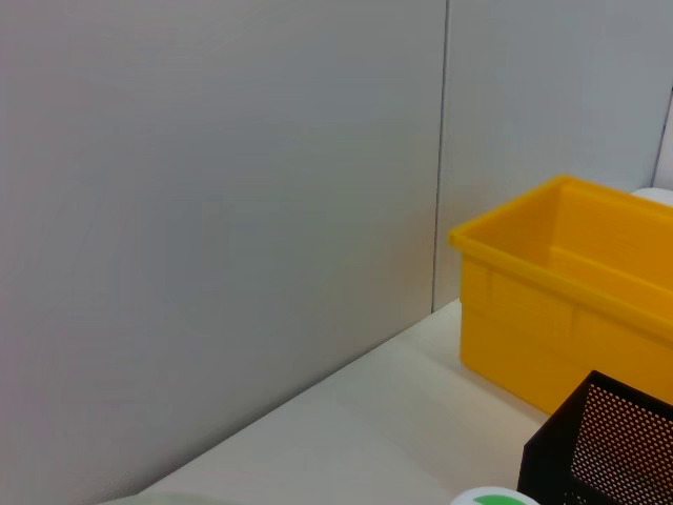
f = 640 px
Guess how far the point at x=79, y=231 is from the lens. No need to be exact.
13 in.
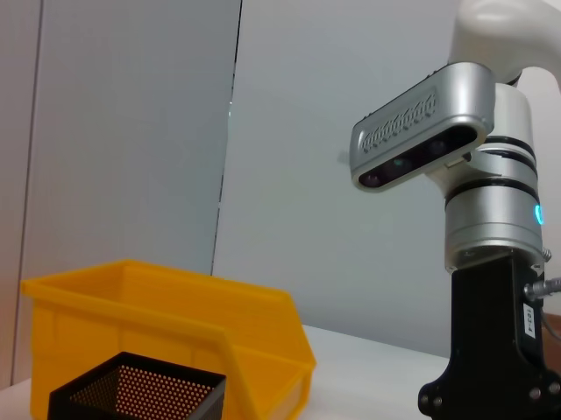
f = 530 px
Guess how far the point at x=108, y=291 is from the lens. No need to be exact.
21 in.
